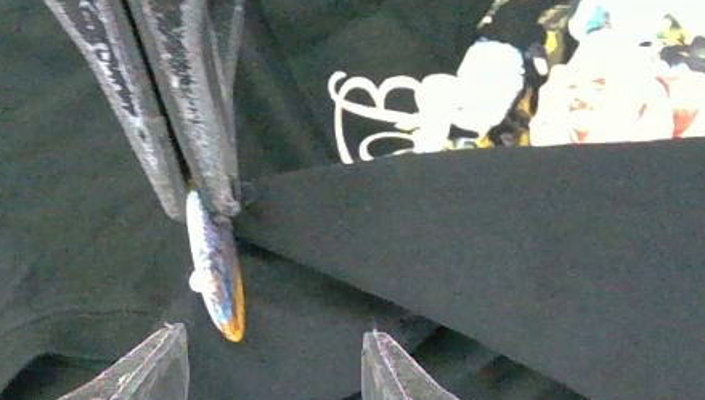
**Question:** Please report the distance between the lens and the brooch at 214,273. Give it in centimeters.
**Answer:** 14.6 cm

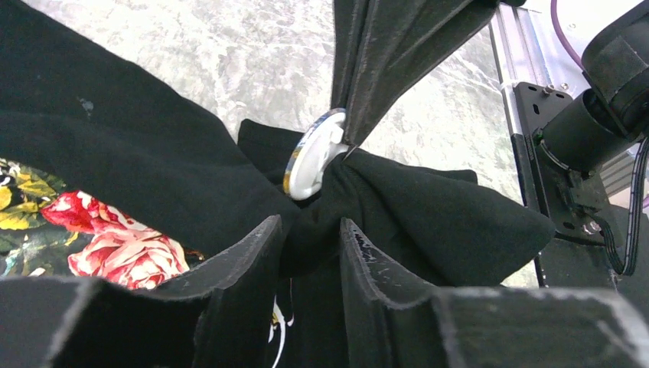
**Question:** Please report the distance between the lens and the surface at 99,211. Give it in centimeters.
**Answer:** 23.4 cm

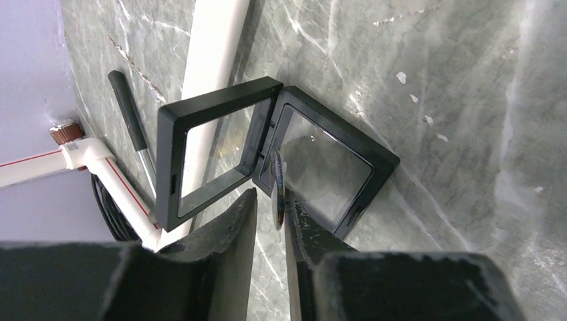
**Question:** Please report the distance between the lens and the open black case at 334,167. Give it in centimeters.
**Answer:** 15.2 cm

